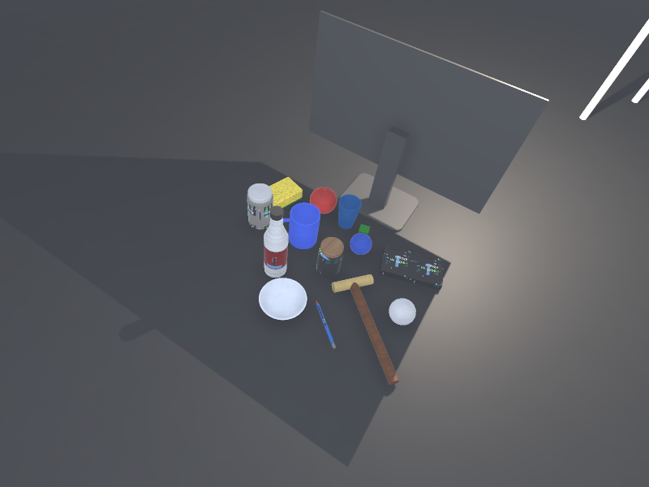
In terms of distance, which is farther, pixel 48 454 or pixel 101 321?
pixel 101 321

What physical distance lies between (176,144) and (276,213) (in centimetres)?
64.9

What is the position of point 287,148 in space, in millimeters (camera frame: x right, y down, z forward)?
(-128, -331, 1397)

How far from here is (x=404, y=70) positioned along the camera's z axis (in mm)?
952

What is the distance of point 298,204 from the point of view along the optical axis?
1099 millimetres

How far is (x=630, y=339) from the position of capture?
107.3cm

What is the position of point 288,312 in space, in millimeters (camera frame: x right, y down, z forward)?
(-90, 173, 1006)

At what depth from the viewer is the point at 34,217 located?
1104 mm

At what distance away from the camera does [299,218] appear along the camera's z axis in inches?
45.26

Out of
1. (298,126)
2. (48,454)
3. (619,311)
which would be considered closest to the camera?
(48,454)

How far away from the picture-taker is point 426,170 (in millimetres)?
1104

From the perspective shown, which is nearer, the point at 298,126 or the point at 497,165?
the point at 497,165

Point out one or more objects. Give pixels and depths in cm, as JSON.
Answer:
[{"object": "mug", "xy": [302, 232], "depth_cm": 107.8}, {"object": "jar", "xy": [329, 256], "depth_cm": 101.0}, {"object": "bowl", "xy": [282, 299], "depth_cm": 102.8}, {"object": "sponge", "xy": [285, 192], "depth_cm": 121.0}]

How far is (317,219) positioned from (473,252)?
479 millimetres

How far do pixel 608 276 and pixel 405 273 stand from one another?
0.636 metres

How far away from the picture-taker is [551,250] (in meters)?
1.238

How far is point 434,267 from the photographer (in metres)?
1.121

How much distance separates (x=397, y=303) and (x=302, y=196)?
0.472m
